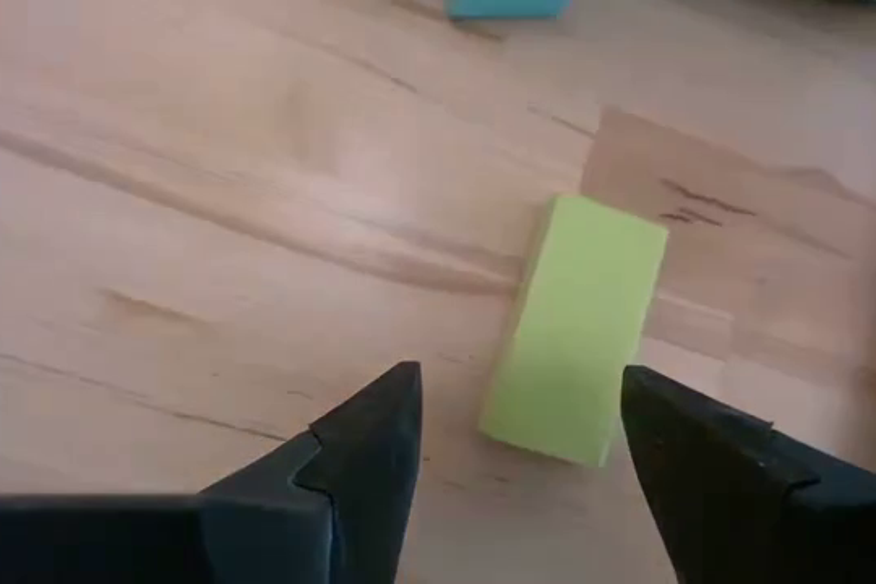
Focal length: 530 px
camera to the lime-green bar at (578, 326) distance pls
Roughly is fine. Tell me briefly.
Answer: Maybe 5 inches.
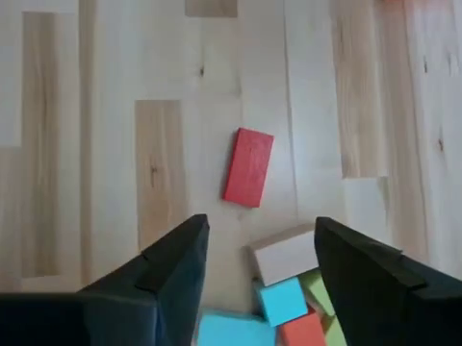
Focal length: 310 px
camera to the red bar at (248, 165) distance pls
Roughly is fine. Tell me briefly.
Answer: Maybe 10 inches.
